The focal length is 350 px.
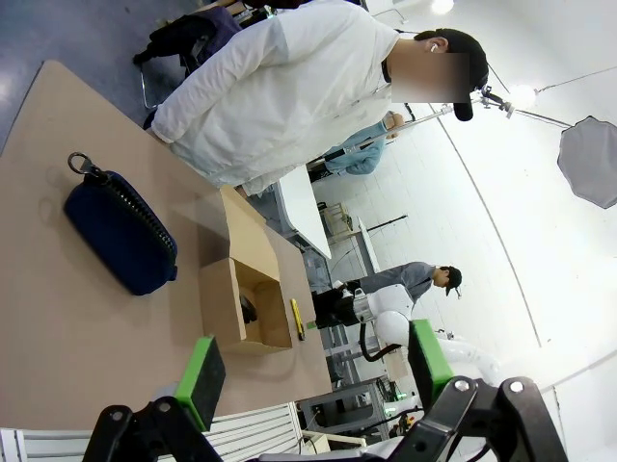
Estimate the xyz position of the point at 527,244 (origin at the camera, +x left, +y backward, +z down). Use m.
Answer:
(-2.745, -3.813, 0.114)

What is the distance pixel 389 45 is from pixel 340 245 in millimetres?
3635

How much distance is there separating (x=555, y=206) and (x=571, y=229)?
37.4cm

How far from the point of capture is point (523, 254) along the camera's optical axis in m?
3.80

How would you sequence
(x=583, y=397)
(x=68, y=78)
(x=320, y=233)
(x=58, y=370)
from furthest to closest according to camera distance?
(x=583, y=397), (x=320, y=233), (x=68, y=78), (x=58, y=370)

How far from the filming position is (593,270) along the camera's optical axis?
331.4 centimetres

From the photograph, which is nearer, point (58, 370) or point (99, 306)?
point (58, 370)

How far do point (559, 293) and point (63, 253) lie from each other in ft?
15.12

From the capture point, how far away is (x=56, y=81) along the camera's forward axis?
1.532ft

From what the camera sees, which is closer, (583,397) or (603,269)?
(583,397)

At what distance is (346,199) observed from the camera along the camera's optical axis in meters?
4.94

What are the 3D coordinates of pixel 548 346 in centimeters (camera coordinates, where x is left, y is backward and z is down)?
(-281.5, -331.0, 131.5)

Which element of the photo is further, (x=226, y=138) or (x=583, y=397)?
(x=583, y=397)

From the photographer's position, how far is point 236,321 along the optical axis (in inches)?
25.76

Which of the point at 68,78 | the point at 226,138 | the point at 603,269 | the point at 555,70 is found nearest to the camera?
the point at 68,78

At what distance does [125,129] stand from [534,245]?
177.39 inches

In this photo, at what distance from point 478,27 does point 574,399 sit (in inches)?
209.89

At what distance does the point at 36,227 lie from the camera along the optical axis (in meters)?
0.38

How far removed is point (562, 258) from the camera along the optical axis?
3562 mm

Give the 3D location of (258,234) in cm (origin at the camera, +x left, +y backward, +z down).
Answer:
(13.6, -92.4, -0.4)

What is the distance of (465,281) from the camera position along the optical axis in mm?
4022

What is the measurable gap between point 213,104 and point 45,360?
66.1cm

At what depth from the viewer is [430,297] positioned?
4142 mm
